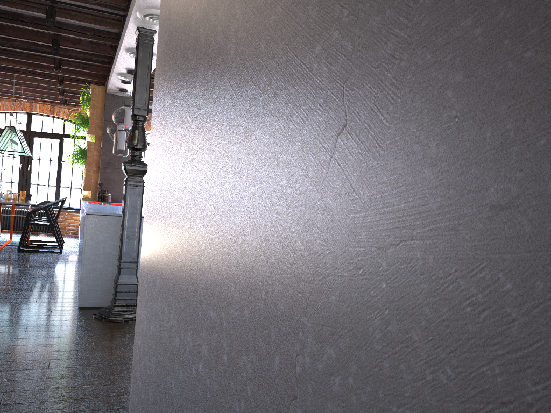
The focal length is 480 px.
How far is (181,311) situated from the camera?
1.34 meters

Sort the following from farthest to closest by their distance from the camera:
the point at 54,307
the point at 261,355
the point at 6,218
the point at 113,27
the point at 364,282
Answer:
the point at 6,218
the point at 113,27
the point at 54,307
the point at 261,355
the point at 364,282

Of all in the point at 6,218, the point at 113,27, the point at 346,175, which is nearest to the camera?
the point at 346,175

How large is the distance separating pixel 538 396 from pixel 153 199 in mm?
1818

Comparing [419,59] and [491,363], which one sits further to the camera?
[419,59]

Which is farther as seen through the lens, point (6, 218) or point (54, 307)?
point (6, 218)

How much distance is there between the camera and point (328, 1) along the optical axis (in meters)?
0.64

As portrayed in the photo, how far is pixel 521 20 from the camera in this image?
1.16ft

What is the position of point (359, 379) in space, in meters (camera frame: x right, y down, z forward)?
(0.09, 0.18, 0.51)

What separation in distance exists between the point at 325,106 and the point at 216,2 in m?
0.74

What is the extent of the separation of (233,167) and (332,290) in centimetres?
47

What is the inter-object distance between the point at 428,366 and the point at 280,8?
63 cm

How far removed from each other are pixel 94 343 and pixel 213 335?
2555mm

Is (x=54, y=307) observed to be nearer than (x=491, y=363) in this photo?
No

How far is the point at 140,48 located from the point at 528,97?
3990mm

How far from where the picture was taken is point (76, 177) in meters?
44.2

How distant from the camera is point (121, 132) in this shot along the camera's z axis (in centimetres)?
595

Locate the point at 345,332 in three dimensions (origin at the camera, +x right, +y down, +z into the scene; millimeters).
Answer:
(80, 140, 546)

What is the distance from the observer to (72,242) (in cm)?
868

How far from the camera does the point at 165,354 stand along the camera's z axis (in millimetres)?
1517

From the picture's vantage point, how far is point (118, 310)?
12.8 feet

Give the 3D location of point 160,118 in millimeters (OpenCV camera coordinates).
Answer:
(-471, -373, 1957)

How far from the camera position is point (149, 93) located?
396cm
